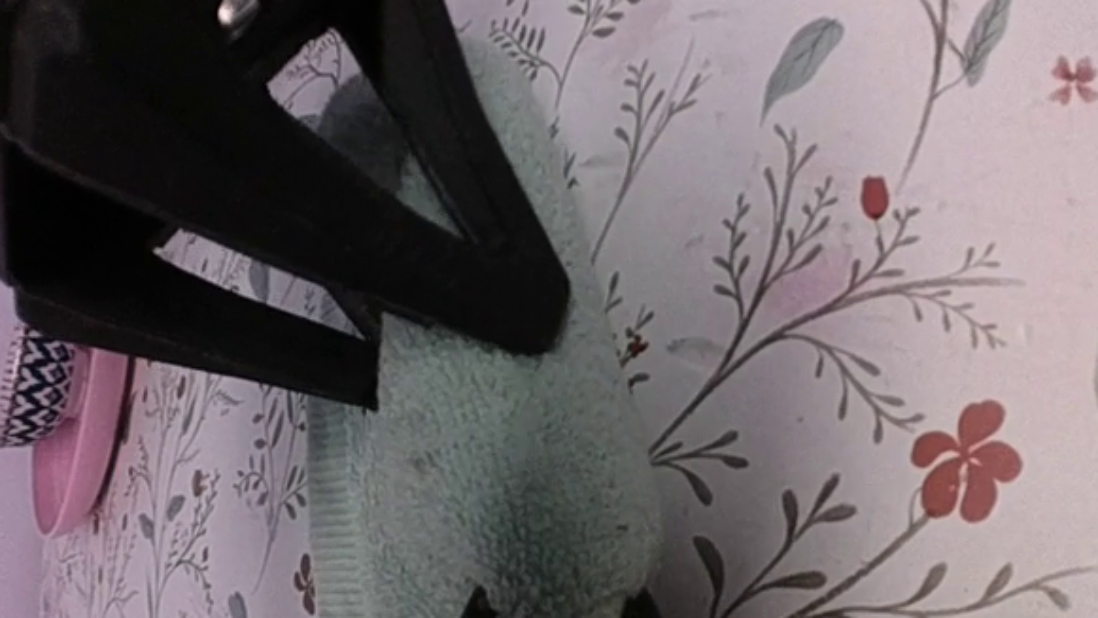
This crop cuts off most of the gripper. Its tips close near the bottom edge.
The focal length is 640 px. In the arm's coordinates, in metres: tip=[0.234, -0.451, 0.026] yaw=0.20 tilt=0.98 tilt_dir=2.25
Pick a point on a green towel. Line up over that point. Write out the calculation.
Green towel: at (496, 475)
Where the gripper would land: (562, 613)
Gap right in the picture ~ 0.003 m
Gap up in the picture ~ 0.021 m
Picture right, in the arm's axes = (cos(yaw), sin(yaw)) = (cos(0.20), sin(0.20)) = (0.980, 0.199)
Picture up, in the arm's axes = (-sin(yaw), cos(yaw)) = (-0.199, 0.980)
Move = gap right * picture right + gap up * picture up = 0.003 * (0.980, 0.199) + 0.021 * (-0.199, 0.980) = (-0.001, 0.021) m
Goal = tip + move = (0.234, -0.451) + (-0.001, 0.021) = (0.233, -0.430) m
Length of the move = sqrt((-0.001)**2 + 0.021**2) = 0.021 m
Lined up to begin with (within 0.02 m)? 0.021 >= 0.02, so no
